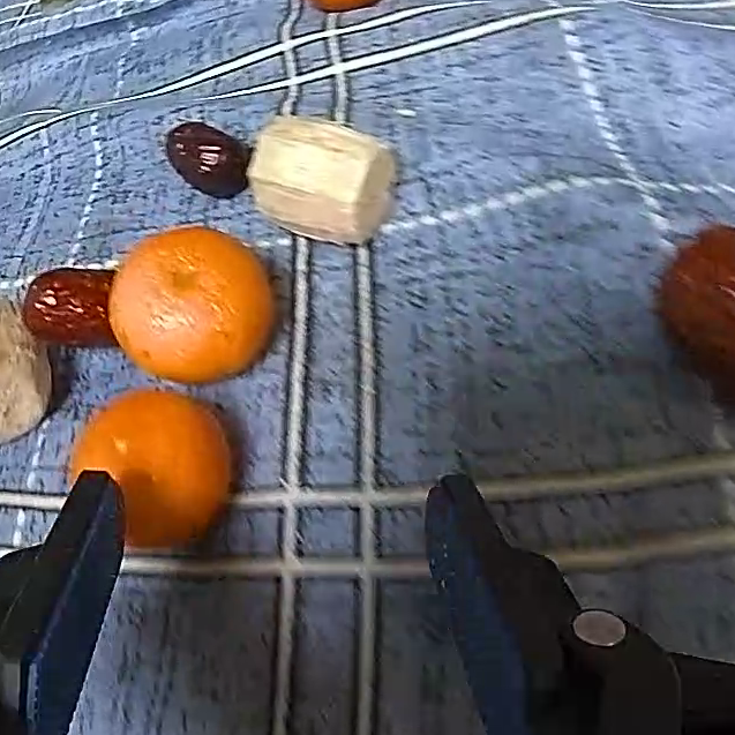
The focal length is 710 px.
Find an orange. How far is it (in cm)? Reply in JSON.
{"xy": [156, 466], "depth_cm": 13.2}
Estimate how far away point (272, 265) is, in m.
0.180
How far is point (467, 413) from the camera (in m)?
0.139
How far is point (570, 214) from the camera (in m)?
0.152
